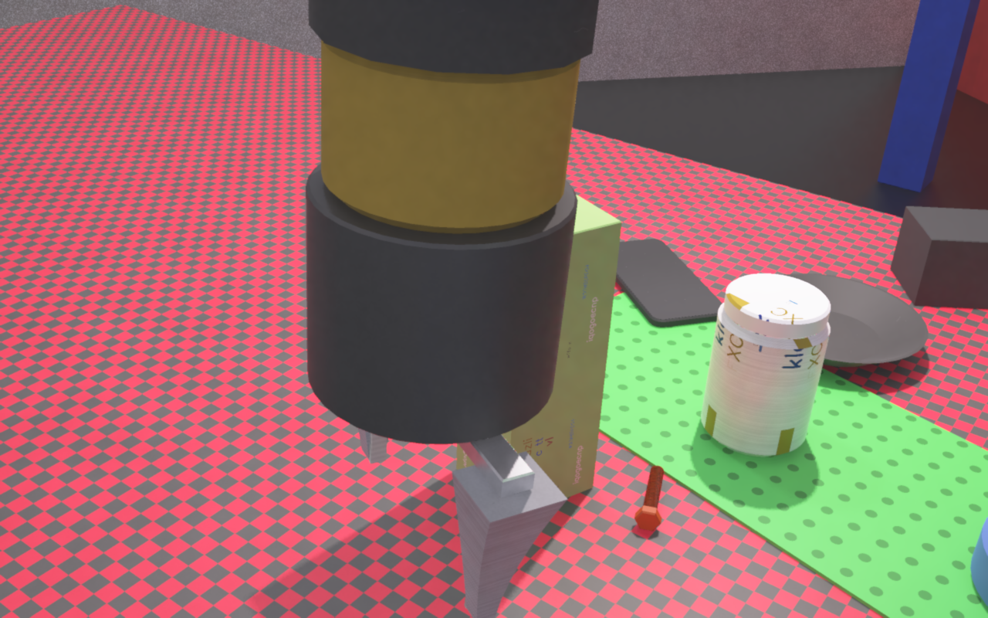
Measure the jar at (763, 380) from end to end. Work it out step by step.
Physical size ≈ 13.3 cm
Edges: (751, 455), (781, 275)
Apparent size = sqrt((781 - 751)^2 + (455 - 275)^2) = 182 px
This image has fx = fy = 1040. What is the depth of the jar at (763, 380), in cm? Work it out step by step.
Depth = focal length * physical size / apparent size = 1040 * 13.3 / 182 = 76.0 cm
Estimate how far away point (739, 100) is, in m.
3.998
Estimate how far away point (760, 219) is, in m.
1.152
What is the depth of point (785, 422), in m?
0.749
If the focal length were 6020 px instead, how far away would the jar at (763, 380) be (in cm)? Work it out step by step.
Depth = focal length * physical size / apparent size = 6020 * 13.3 / 182 = 439.9 cm
